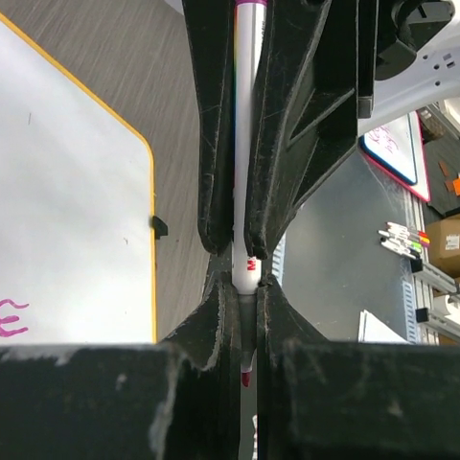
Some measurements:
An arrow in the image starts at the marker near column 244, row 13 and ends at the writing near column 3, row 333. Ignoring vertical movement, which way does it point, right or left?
left

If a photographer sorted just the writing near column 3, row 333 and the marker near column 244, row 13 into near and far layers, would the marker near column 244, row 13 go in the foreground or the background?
the foreground

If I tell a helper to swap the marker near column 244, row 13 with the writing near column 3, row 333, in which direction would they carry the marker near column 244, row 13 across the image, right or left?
left

